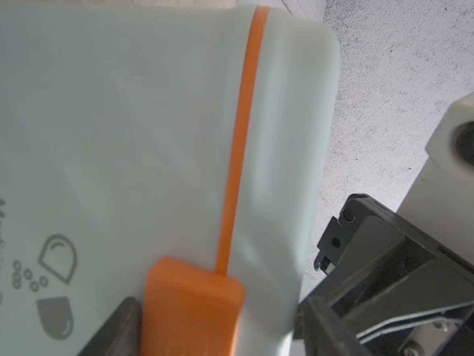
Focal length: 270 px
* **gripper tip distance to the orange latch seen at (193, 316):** 1.9cm
